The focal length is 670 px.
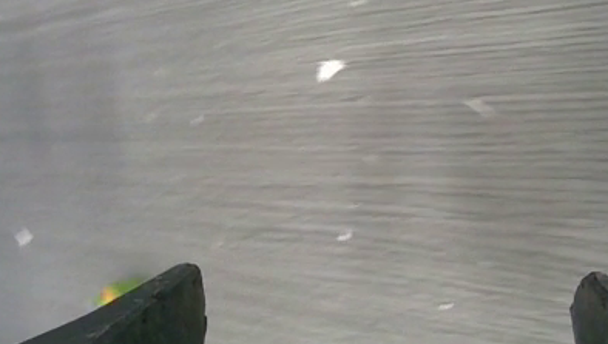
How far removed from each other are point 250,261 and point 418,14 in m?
0.133

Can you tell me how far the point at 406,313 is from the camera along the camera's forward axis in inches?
9.43

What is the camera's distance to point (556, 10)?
0.615 feet

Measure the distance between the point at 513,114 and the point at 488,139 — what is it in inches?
0.46

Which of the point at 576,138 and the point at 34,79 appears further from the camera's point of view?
the point at 34,79

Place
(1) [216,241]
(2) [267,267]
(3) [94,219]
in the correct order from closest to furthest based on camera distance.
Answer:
1. (2) [267,267]
2. (1) [216,241]
3. (3) [94,219]

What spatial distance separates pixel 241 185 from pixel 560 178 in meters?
0.145

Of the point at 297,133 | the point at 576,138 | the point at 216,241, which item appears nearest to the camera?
the point at 576,138

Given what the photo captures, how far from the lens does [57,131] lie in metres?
0.397

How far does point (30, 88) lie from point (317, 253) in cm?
23.0

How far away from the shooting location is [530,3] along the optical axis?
0.193 meters

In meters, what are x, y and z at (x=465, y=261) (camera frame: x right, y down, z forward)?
(0.055, 0.030, 0.220)

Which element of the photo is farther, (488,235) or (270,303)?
(270,303)

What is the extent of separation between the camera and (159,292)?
0.127 m

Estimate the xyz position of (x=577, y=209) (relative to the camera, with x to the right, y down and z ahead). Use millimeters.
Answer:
(82, 11, 189)

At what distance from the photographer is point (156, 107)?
1.079ft

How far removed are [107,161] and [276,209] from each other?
126mm

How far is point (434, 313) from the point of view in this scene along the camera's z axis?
0.757 feet

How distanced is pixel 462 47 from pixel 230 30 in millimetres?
111

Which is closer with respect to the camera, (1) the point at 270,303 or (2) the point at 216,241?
(1) the point at 270,303

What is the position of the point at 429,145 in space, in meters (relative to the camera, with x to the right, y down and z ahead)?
(0.043, -0.009, 0.224)

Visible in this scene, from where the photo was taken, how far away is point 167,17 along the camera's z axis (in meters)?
0.315

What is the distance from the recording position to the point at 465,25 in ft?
0.687
